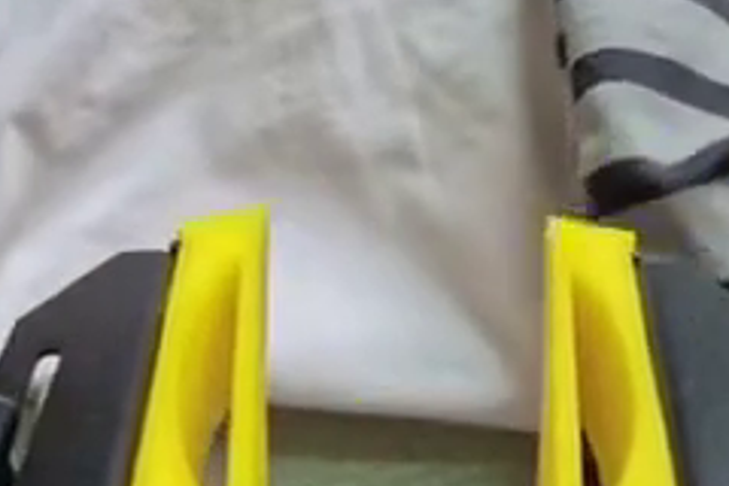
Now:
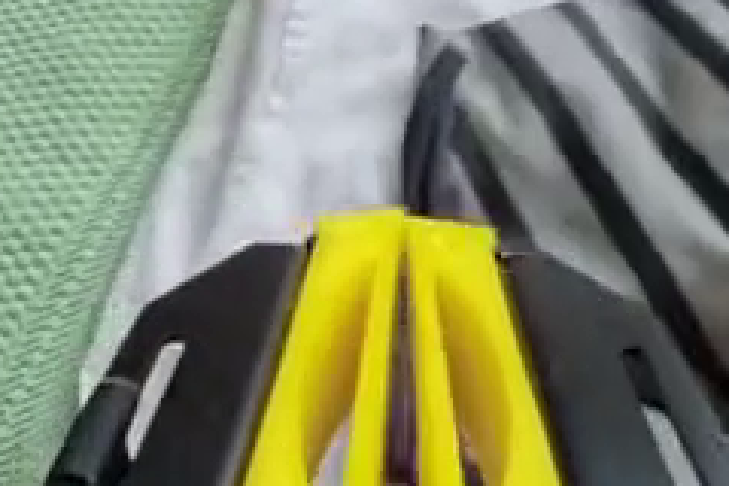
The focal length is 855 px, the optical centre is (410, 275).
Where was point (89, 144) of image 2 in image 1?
out of view
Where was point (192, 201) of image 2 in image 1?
out of view
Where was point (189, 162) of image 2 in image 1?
out of view
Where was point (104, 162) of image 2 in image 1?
out of view
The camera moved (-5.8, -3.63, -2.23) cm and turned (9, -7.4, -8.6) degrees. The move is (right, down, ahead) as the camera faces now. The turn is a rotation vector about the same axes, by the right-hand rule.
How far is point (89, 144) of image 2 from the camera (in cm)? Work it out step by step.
Match in image 1: out of view, so can't triangulate
Depth ≈ 32.3 cm
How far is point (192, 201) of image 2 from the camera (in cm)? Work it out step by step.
Match in image 1: out of view, so can't triangulate
Depth ≈ 30.1 cm
